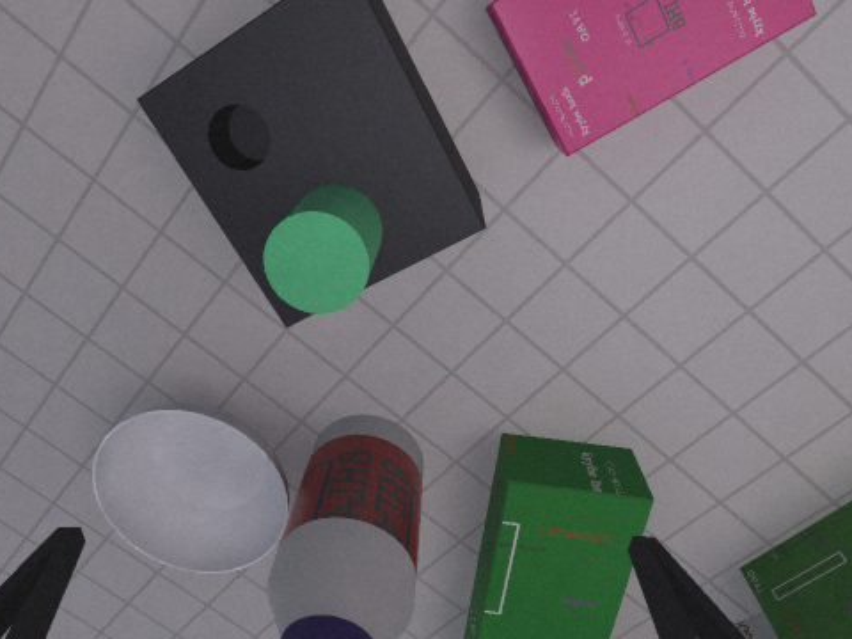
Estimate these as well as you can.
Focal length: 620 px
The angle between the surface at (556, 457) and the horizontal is 90 deg.
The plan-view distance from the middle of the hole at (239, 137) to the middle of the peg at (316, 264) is 3.7 cm.
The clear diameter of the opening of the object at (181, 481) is 8.1 cm.
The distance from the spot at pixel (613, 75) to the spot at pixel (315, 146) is 8.8 cm.
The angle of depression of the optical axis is 67 deg.
